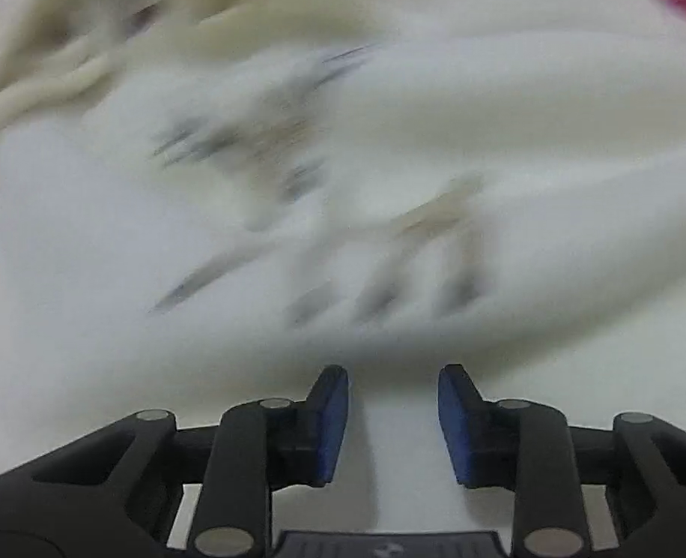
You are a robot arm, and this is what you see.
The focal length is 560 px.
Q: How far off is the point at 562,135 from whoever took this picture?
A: 0.18 meters
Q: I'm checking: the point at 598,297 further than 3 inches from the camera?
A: yep
